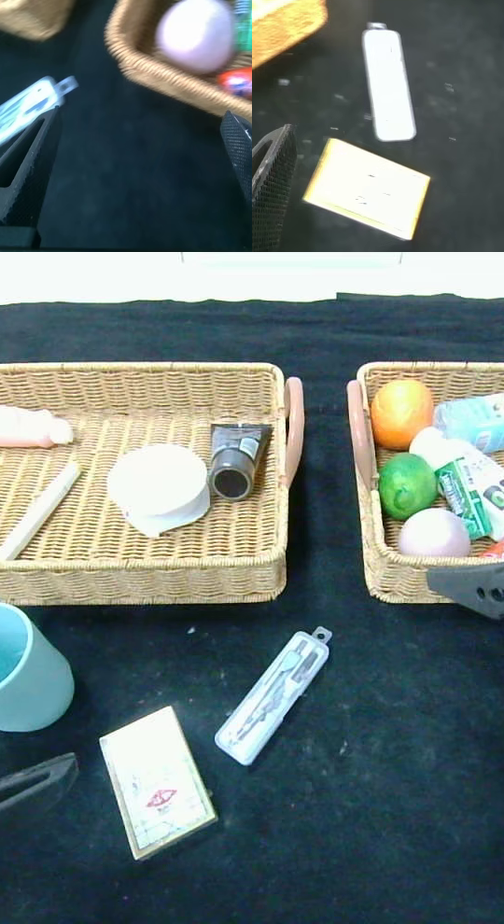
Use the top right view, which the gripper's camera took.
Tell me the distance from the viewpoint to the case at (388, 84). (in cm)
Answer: about 33.2 centimetres
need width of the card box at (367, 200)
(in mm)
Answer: about 61 millimetres
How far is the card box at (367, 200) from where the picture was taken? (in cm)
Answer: about 28.0 centimetres
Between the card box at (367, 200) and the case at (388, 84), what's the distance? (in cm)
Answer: about 12.4 centimetres
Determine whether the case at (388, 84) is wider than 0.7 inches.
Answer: yes
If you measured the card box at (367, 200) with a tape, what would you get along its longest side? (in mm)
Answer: about 100 millimetres
